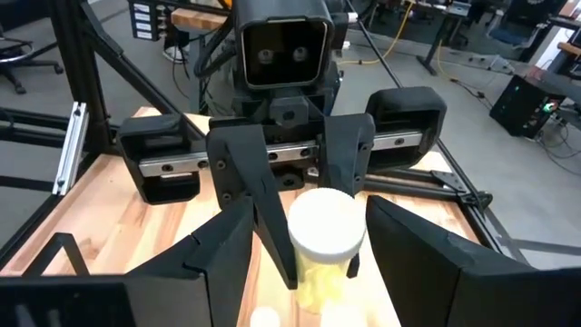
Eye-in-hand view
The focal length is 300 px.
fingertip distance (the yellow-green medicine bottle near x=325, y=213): 1.1 centimeters.
